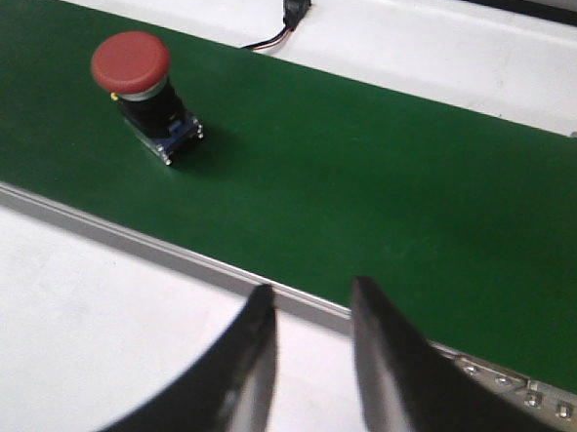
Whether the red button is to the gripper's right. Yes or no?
No
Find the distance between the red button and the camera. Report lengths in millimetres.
232 millimeters or so.
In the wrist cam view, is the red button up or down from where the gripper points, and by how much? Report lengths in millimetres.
A correction of 47 millimeters up.
